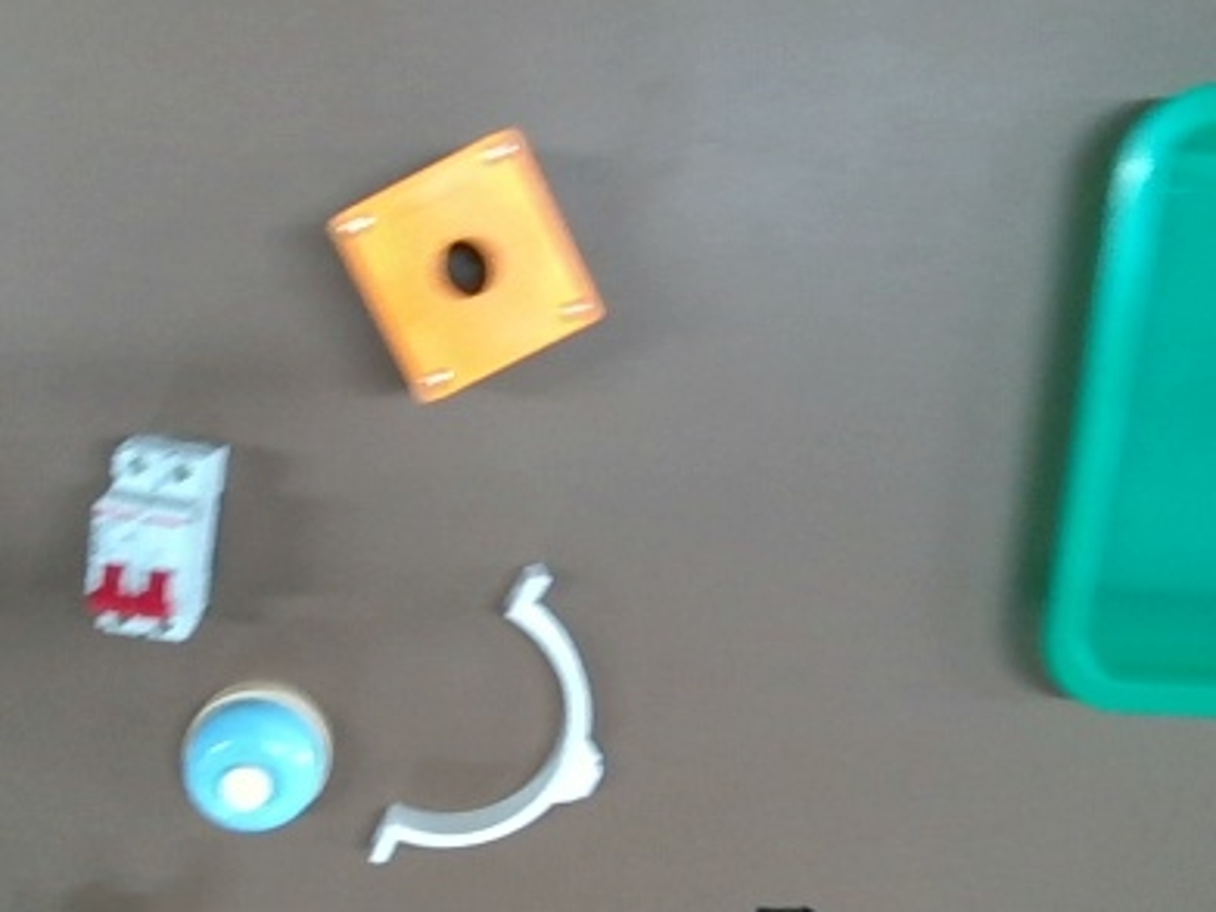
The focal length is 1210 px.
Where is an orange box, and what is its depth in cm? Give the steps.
Location: (461, 256)
Endpoints: (420, 171), (516, 363)
Apparent size = √((516 − 420)² + (363 − 171)²) = 215 px
Actual size ≈ 7.9 cm
Distance = focal length × actual size / apparent size = 1210 × 7.9 / 215 = 44.5 cm
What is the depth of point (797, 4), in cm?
48.9
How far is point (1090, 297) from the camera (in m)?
0.515
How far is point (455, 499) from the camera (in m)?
0.529
